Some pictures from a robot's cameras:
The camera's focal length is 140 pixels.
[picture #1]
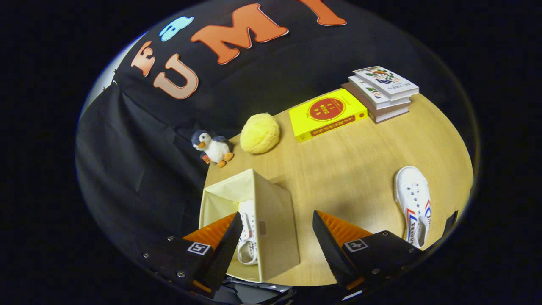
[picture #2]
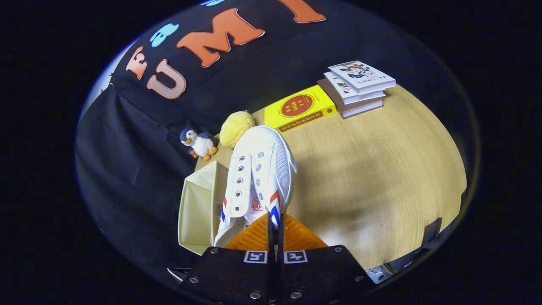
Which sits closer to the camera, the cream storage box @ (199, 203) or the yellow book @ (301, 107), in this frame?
the cream storage box

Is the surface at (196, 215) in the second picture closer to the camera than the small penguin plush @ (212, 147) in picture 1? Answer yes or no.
yes

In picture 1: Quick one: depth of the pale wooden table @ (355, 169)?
12.6 inches

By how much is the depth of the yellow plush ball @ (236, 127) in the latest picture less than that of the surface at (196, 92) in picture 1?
4.4 inches

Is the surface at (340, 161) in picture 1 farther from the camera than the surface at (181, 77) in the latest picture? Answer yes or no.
no

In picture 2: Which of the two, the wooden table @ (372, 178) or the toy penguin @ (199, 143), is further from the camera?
the toy penguin

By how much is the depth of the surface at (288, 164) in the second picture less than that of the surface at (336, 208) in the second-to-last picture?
5.6 inches

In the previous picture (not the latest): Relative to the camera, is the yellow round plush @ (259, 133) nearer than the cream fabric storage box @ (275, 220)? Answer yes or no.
no

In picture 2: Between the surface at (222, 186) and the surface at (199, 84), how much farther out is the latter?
11.9 inches

